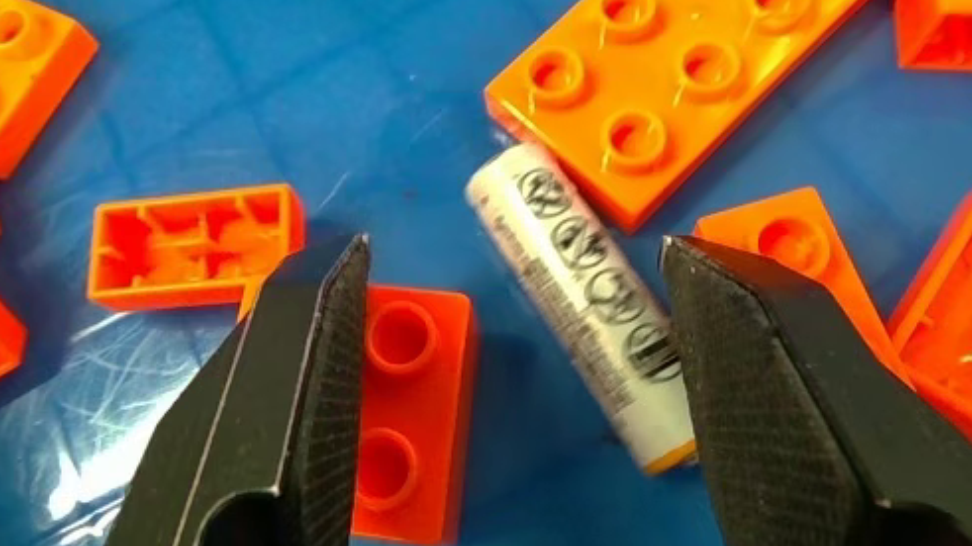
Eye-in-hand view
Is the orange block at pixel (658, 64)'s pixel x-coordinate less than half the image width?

no

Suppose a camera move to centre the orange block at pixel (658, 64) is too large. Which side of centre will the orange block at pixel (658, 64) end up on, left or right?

left

